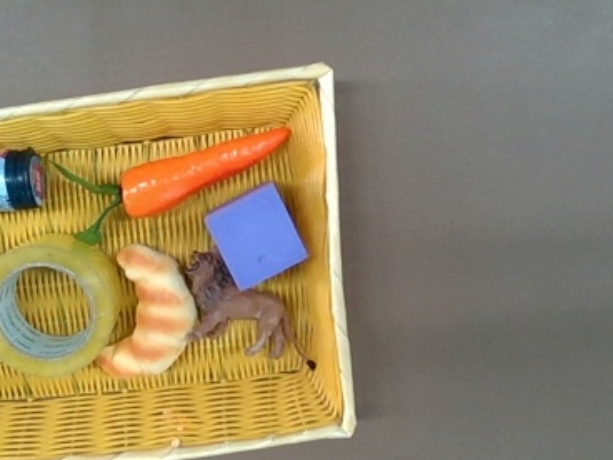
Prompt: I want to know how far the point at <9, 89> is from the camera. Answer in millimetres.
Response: About 512 millimetres

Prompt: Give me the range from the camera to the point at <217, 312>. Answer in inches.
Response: About 20.6 inches

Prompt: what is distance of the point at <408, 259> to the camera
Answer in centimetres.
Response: About 56.7 centimetres

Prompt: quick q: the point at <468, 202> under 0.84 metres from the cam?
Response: Yep

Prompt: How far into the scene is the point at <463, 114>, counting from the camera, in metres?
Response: About 0.551 metres

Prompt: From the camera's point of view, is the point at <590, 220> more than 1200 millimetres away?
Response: Nope

